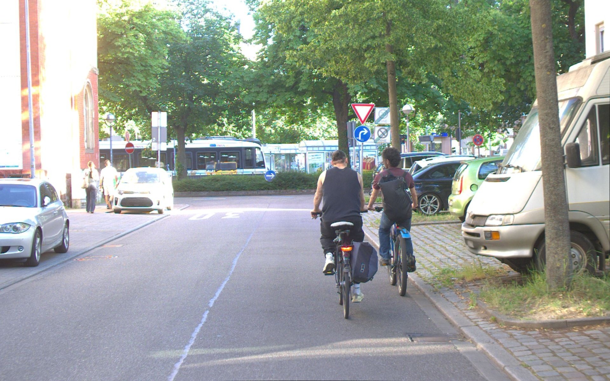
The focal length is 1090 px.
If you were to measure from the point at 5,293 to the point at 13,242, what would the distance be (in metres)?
2.86

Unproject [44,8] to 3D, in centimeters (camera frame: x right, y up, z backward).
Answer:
(-820, 560, -3449)

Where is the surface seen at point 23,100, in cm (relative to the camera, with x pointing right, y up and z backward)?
(-890, 272, -3460)

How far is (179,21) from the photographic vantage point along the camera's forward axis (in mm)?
47692

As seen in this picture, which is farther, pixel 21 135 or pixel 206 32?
pixel 206 32

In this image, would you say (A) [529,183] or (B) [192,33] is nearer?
(A) [529,183]

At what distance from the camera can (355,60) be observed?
2809 centimetres

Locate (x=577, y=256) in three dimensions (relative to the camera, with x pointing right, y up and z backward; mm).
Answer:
(3006, -756, -11941)

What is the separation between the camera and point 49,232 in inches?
710

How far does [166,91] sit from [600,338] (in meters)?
51.1

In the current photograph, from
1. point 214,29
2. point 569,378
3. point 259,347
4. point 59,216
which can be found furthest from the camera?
point 214,29

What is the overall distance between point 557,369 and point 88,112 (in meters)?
33.4

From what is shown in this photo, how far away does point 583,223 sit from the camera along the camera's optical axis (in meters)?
12.1

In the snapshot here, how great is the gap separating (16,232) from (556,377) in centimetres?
1132

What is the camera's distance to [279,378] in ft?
26.4

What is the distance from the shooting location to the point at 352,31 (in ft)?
78.6

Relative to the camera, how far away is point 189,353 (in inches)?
365

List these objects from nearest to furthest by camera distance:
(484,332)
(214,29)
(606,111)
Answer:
(484,332) → (606,111) → (214,29)

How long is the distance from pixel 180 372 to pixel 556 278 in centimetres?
425

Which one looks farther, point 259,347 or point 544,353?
point 259,347

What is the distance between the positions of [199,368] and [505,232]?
196 inches

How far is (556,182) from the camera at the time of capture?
10.7 m

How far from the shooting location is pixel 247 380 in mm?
8039
